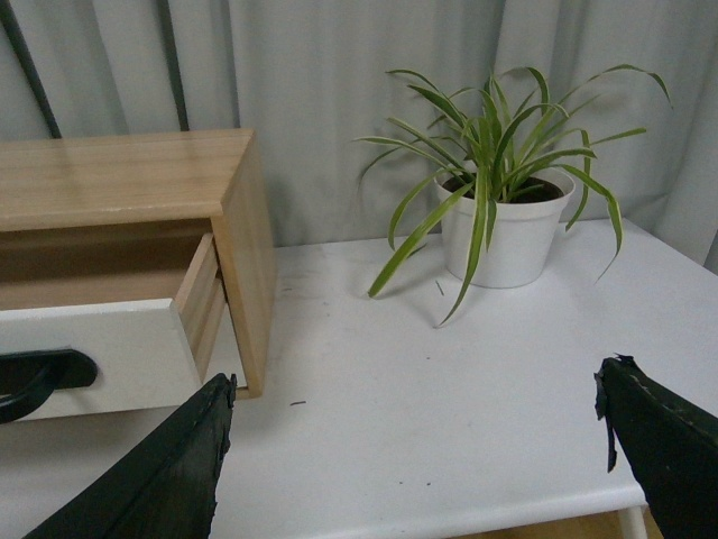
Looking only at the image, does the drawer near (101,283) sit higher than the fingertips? Yes.
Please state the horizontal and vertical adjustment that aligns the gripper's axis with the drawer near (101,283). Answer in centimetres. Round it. Go 24 centimetres left and 14 centimetres down.
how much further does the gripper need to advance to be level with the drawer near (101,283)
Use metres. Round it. About 0.26 metres.
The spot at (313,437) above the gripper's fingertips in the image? No.
